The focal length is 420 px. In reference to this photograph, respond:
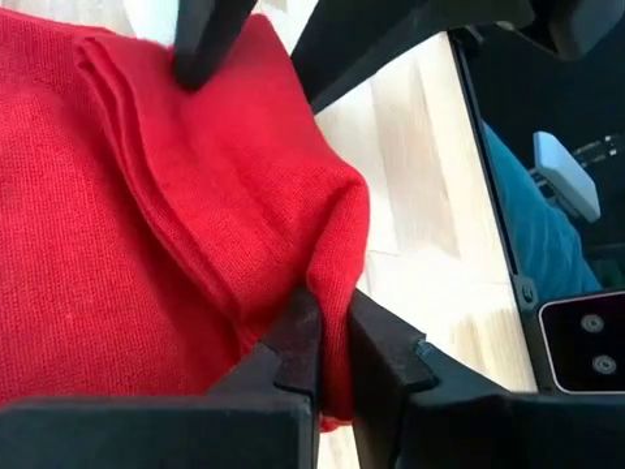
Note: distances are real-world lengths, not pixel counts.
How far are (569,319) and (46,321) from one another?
0.221 meters

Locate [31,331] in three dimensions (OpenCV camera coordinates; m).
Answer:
(-0.063, 0.022, 0.089)

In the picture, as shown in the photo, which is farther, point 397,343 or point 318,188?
point 318,188

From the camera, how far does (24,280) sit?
9.1 centimetres

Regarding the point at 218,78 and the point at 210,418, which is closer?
the point at 210,418

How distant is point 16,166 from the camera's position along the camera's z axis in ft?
0.319

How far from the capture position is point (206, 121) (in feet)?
0.384

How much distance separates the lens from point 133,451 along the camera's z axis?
3.5cm

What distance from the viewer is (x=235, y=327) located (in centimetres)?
10.8

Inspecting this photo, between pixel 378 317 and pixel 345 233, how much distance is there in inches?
0.97

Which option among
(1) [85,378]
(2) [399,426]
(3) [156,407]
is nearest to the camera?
(3) [156,407]

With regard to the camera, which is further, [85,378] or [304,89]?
[304,89]

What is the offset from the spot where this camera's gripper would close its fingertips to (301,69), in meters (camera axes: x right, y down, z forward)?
(-0.007, -0.070, 0.016)

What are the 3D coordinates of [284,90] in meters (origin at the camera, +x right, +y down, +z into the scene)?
(-0.008, -0.041, 0.120)

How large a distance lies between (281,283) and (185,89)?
6.3 cm

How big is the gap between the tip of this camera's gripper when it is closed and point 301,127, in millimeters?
51

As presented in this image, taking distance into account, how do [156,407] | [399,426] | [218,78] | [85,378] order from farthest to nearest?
1. [218,78]
2. [85,378]
3. [399,426]
4. [156,407]

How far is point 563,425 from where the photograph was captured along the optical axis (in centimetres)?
3.6

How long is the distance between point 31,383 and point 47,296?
19 mm

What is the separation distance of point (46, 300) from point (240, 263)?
0.148 ft

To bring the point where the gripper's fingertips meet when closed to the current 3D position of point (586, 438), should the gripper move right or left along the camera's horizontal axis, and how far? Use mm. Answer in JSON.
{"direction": "right", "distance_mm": 20}

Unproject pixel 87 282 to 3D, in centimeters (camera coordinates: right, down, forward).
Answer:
(-5.4, 1.1, 9.8)

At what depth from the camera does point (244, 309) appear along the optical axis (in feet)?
0.338

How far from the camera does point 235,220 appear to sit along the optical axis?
0.351ft

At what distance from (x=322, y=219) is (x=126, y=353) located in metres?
0.058

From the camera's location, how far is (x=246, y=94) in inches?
4.68
